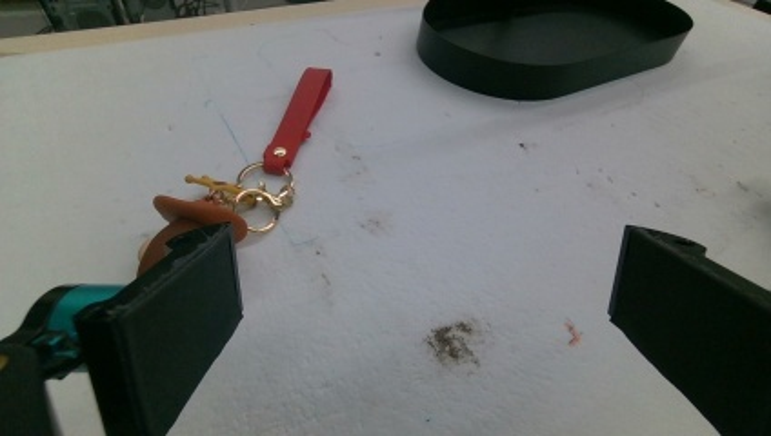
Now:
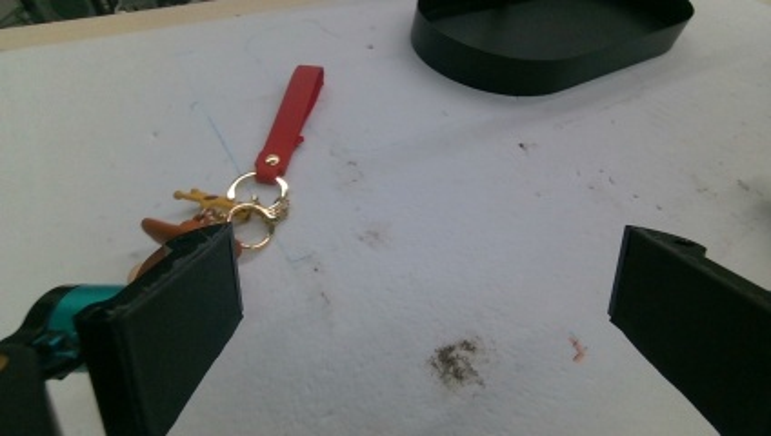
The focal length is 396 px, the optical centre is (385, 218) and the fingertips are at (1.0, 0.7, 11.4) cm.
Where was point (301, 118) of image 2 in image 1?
[309, 115]
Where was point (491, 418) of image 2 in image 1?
[486, 395]
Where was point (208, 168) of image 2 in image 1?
[218, 158]
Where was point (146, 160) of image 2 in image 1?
[160, 149]
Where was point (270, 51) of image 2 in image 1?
[281, 56]
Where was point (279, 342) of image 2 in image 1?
[280, 318]
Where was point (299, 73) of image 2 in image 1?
[307, 75]
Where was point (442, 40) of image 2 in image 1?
[447, 48]
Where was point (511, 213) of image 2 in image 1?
[510, 206]
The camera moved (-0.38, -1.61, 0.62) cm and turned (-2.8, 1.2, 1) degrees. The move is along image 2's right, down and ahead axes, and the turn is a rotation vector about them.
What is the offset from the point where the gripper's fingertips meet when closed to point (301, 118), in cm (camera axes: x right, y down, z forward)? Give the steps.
In image 1: (309, 115)
Lens distortion: small
Corrected for the turn = (309, 115) rotated by (2.8, -1.2, -1) degrees = (297, 95)
Shift in y = 95 − 118 = -23 px
Pixels from centre = 95 − 218 = -123 px
Depth = (focal length × move down − pixels from centre × move ahead) / shift = (396 × (-1.61) − (-123) × 0.62) / (-23) = (-637.56 − (-76.26)) / (-23) = -561.3 / (-23) = 24.4 cm
Right of the camera = (x − centre x) × depth / focal length = (301 − 385) × 24.4 / 396 = -5.2 cm
Down from the camera = (y − centre y) × depth / focal length = (118 − 218) × 24.4 / 396 = -6.2 cm
From the fingertips = (right, down, depth) − fingertips = (-5.2, -6.2, 24.4) − (1.0, 0.7, 11.4) = (-6.2, -6.9, 13.0) cm
Between the fingers? no
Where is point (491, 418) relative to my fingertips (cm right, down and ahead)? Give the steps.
In image 1: (486, 395)
Lens distortion: small
Corrected for the turn = (486, 395) rotated by (2.8, -1.2, -1) degrees = (478, 370)
Shift in y = 370 − 418 = -48 px
Pixels from centre = 370 − 218 = 152 px
Depth = (focal length × move down − pixels from centre × move ahead) / shift = (396 × (-1.61) − 152 × 0.62) / (-48) = (-637.56 − 94.24) / (-48) = -731.8 / (-48) = 15.2 cm
Right of the camera = (x − centre x) × depth / focal length = (491 − 385) × 15.2 / 396 = 4.1 cm
Down from the camera = (y − centre y) × depth / focal length = (418 − 218) × 15.2 / 396 = 7.7 cm
From the fingertips = (right, down, depth) − fingertips = (4.1, 7.7, 15.2) − (1.0, 0.7, 11.4) = (3.1, 7.0, 3.8) cm
Between the fingers? no
